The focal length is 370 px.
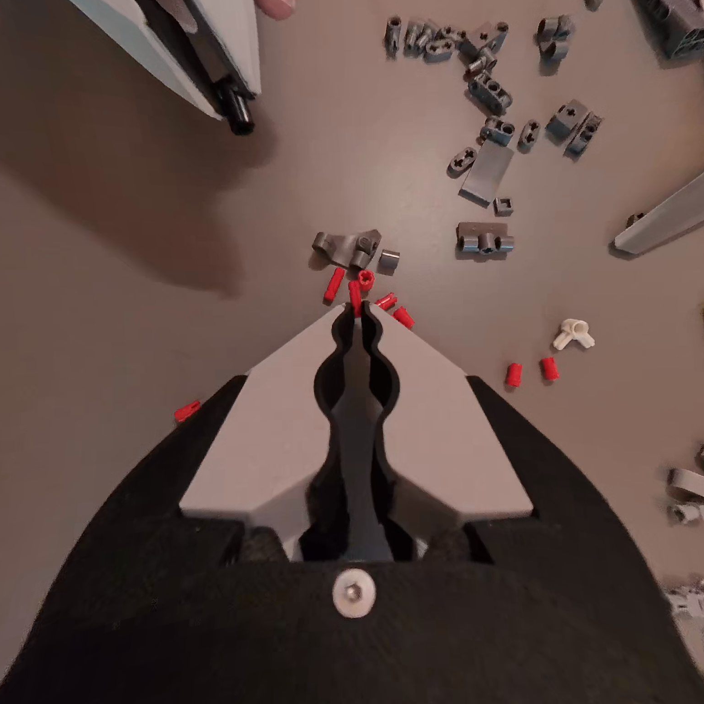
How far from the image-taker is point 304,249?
0.548ft

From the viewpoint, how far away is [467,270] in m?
0.170

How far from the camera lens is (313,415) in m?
0.083

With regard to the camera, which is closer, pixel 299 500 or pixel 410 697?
pixel 410 697

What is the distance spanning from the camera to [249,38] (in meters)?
0.100

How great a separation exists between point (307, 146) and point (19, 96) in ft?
0.442

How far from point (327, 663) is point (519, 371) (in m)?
0.140

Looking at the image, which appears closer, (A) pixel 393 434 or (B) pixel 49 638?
(B) pixel 49 638

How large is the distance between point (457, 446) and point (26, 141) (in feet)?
0.738

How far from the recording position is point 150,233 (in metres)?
0.164

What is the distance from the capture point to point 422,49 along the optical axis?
0.183 m

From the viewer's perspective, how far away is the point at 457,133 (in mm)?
180

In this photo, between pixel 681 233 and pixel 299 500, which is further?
pixel 681 233

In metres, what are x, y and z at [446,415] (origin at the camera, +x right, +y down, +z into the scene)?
(0.021, 0.014, 0.083)

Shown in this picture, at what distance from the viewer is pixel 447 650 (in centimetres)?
4.5

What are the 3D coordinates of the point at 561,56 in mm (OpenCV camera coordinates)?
(108, -153, 182)

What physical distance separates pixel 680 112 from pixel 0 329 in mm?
345
